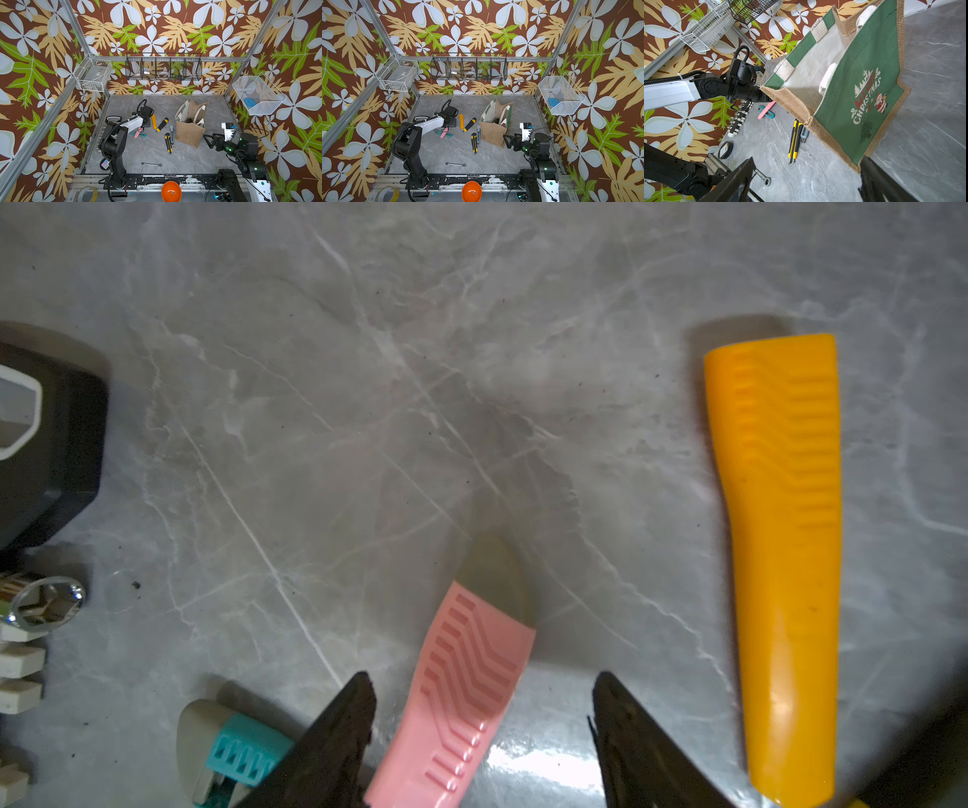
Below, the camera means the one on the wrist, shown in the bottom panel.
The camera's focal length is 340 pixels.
Straight-line range from the fingertips to the slim pink art knife located at (461, 689): 19 millimeters.
The axial distance from the jaws to the teal cutter located at (236, 748) is 13 millimeters.
The gripper is lined up with the teal cutter located at (236, 748) once it moves 93 millimeters left and 48 millimeters down.
